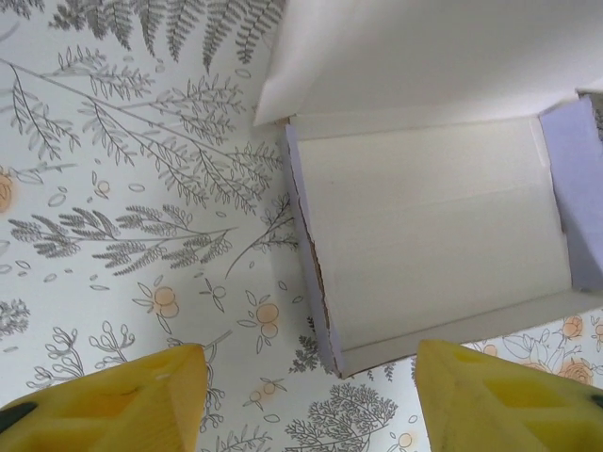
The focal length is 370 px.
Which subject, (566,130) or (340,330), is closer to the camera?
(340,330)

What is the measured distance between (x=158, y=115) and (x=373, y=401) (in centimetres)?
21.3

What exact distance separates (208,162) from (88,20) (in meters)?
0.099

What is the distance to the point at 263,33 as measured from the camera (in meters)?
0.220

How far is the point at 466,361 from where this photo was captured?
0.257ft

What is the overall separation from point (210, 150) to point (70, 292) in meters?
0.106

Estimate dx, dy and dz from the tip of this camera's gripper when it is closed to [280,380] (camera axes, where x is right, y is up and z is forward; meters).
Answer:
(-0.016, -0.056, 0.120)

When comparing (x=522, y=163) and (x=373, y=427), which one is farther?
(x=522, y=163)

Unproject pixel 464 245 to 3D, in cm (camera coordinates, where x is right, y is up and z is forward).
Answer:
(10.8, -1.3, 24.7)

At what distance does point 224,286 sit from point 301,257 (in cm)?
4.8

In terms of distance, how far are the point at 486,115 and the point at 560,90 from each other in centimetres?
4.4

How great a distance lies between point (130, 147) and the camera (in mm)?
200

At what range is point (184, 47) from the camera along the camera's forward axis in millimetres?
209

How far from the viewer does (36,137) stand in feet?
0.623

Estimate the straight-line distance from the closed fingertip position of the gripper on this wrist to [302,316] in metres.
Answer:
0.127

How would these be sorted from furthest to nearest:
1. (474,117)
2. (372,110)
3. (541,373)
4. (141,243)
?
(474,117) → (372,110) → (141,243) → (541,373)

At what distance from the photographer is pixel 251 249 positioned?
0.700 feet

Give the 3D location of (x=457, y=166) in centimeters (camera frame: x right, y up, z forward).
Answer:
(10.4, 4.1, 24.8)

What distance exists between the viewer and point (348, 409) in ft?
0.732

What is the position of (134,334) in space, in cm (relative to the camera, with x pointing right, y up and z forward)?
(-9.2, -5.8, 19.7)

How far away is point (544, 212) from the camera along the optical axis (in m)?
0.264

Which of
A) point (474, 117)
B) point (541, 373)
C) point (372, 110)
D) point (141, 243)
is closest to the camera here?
point (541, 373)

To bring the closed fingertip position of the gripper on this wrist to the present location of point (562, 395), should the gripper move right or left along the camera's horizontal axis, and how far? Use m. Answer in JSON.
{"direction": "right", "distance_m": 0.044}

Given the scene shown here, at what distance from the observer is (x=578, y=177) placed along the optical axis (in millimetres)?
251

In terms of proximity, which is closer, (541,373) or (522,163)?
(541,373)

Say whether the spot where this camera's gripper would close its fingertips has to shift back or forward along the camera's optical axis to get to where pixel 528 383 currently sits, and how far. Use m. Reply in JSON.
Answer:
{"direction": "back", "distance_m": 0.024}

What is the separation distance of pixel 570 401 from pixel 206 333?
178 mm
